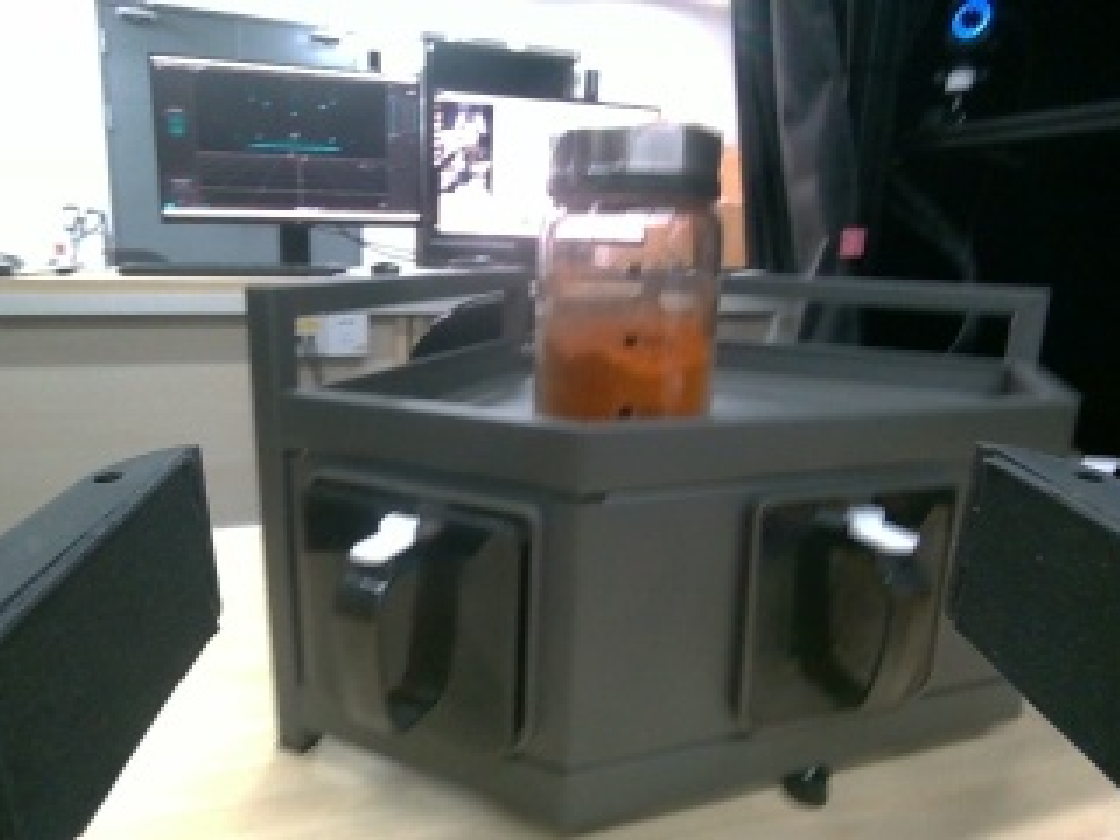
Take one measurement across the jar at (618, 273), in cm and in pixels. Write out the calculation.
Actual span ≈ 5.7 cm
Edges: (540, 273), (719, 273)
Span in the image = 719 − 540 = 179 px
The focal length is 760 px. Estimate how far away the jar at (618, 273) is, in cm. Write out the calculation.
Distance from the camera = focal length × actual span ÷ span in the image = 760 × 5.7 ÷ 179 = 24.2 cm
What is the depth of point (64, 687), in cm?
6.6
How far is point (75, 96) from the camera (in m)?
3.343
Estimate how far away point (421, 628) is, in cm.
23.0
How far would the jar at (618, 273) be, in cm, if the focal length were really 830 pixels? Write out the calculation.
Distance from the camera = focal length × actual span ÷ span in the image = 830 × 5.7 ÷ 179 = 26.4 cm
